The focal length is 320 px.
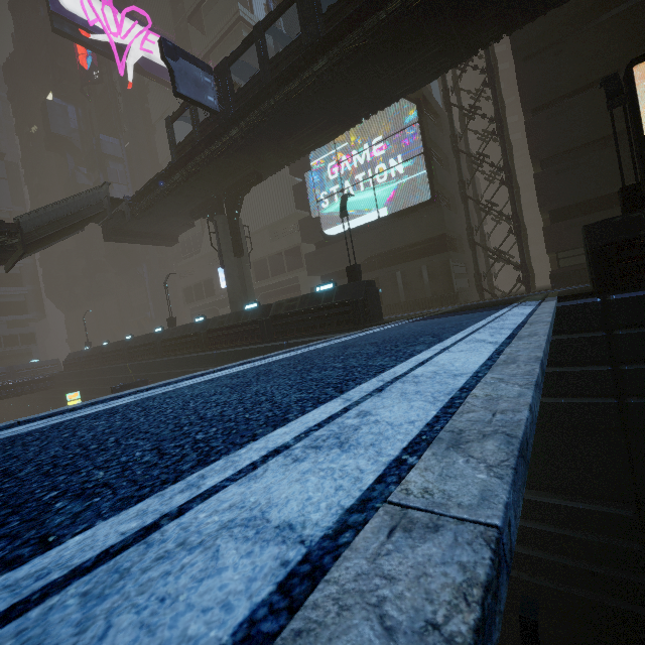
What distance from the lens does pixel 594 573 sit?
376 inches

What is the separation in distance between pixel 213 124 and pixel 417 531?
22.2 metres

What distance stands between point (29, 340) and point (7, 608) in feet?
303

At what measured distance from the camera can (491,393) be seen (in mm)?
1604

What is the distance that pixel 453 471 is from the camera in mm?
950

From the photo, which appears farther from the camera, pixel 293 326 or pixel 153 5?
pixel 153 5

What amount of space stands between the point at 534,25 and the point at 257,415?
25.4 metres

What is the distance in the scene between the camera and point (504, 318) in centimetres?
564

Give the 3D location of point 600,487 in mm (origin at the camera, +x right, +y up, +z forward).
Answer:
(8098, -4806, 9406)

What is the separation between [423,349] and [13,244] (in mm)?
25811

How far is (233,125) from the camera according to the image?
693 inches

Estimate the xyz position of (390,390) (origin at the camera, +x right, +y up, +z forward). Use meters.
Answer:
(0.44, -0.44, 2.10)

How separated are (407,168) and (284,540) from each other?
2441 cm

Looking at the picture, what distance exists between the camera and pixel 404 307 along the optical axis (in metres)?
23.3

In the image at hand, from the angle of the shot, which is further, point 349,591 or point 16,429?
point 16,429

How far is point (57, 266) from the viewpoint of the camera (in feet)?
227

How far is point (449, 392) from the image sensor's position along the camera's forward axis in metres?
1.93

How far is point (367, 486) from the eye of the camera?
105 cm

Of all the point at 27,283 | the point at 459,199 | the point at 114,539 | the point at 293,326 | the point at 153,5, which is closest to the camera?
the point at 114,539

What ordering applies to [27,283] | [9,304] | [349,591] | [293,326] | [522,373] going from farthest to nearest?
1. [27,283]
2. [9,304]
3. [293,326]
4. [522,373]
5. [349,591]

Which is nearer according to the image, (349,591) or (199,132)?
(349,591)

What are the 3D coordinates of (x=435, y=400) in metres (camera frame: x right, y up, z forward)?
(0.64, -0.44, 1.82)

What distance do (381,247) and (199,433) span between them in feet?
76.9
